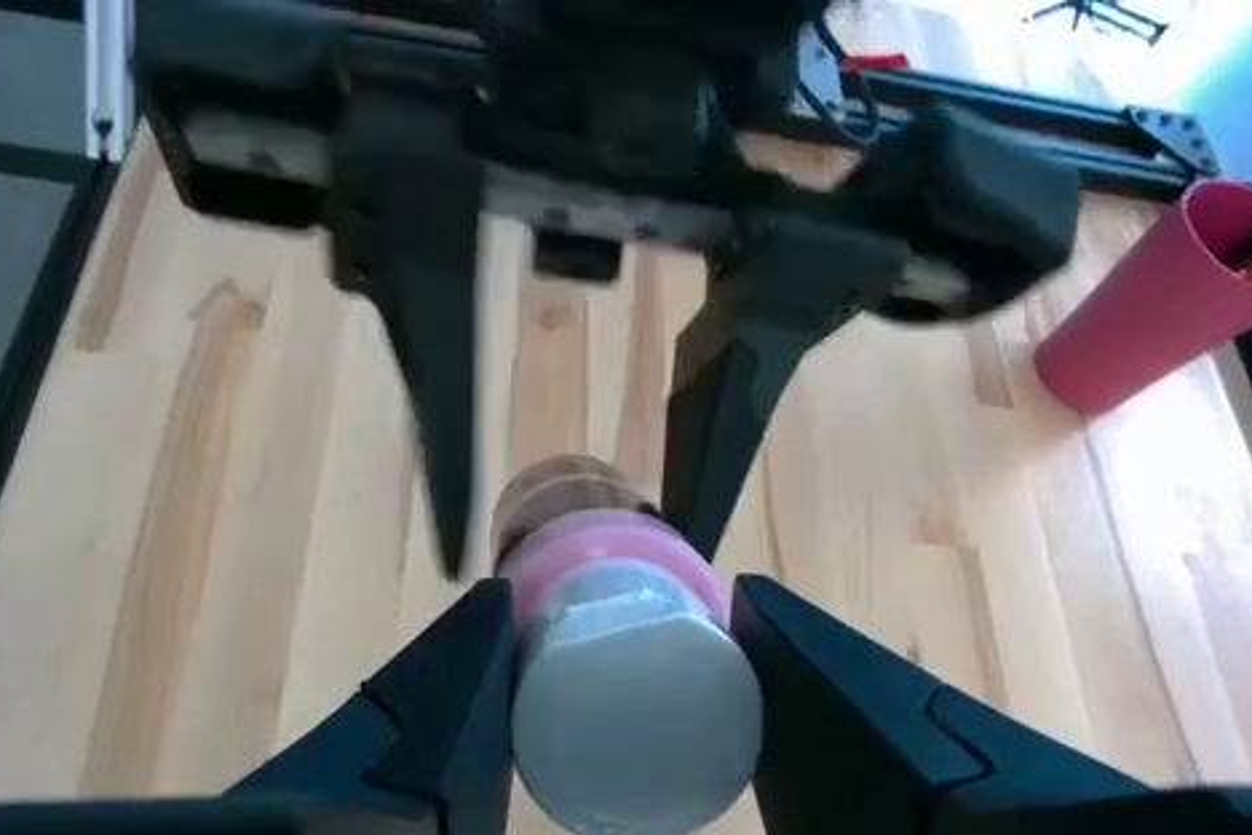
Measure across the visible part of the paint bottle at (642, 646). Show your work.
Actual size ≈ 2.2 cm
Endpoints: (521, 659), (728, 638)
Size in pixels = sqrt((728 - 521)^2 + (659 - 638)^2) = 208 px
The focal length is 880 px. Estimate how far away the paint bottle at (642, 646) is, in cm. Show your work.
Depth = focal length * actual size / size in pixels = 880 * 2.2 / 208 = 9.3 cm
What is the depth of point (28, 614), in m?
0.38
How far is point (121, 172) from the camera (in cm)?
49.6
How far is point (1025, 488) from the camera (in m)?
0.50
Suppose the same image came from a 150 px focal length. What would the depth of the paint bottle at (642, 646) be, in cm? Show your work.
Depth = focal length * actual size / size in pixels = 150 * 2.2 / 208 = 1.6 cm
